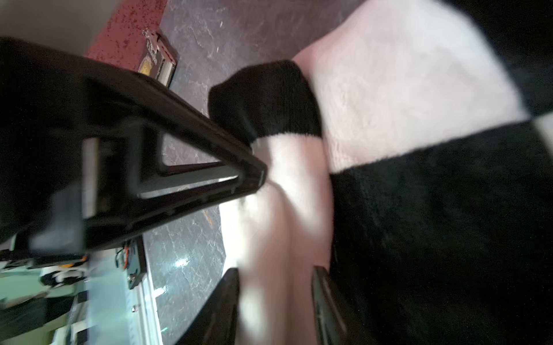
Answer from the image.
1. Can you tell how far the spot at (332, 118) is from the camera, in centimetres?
11.7 centimetres
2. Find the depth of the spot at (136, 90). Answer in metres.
0.073 metres
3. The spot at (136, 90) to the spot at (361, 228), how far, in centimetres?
12.2 centimetres
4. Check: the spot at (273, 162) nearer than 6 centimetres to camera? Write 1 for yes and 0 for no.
0
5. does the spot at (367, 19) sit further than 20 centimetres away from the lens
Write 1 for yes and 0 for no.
0
